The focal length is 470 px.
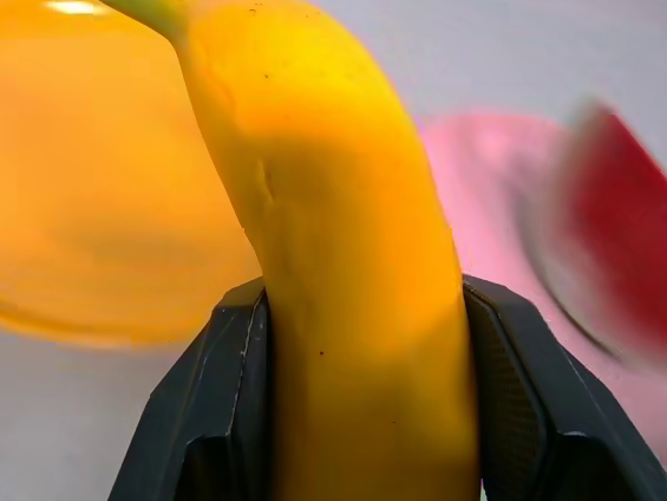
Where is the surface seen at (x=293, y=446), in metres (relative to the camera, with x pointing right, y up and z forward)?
(-0.006, -0.031, 0.074)

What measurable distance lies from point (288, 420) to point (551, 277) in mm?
192

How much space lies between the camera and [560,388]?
0.205ft

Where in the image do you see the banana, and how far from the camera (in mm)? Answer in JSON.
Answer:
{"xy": [332, 222], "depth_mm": 75}

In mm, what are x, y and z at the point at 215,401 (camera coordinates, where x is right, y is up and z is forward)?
(-16, -20, 61)

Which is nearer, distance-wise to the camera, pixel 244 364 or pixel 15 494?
pixel 244 364

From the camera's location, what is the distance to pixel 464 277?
0.285 ft

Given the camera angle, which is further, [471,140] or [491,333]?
[471,140]

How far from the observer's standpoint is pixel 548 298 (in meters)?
0.226

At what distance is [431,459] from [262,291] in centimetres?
3.8

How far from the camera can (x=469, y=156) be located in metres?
0.268

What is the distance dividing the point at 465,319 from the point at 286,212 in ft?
0.116

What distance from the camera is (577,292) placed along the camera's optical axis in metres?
0.222

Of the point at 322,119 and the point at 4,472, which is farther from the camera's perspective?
the point at 4,472

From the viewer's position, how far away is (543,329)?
0.070 metres

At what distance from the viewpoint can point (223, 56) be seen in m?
0.081

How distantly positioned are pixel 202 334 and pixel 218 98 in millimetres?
40

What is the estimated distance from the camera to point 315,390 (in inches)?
2.84
